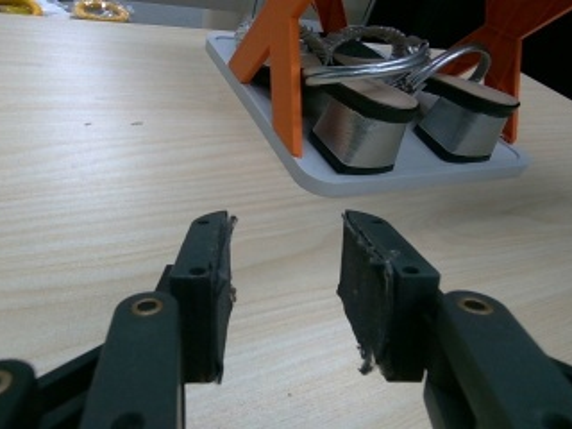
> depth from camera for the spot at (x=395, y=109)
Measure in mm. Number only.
245
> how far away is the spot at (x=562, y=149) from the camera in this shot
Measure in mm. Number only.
442
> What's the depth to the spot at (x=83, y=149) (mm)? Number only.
237
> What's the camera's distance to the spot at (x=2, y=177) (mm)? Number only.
201
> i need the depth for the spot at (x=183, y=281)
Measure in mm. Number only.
72
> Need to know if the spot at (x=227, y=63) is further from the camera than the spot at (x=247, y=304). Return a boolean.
true
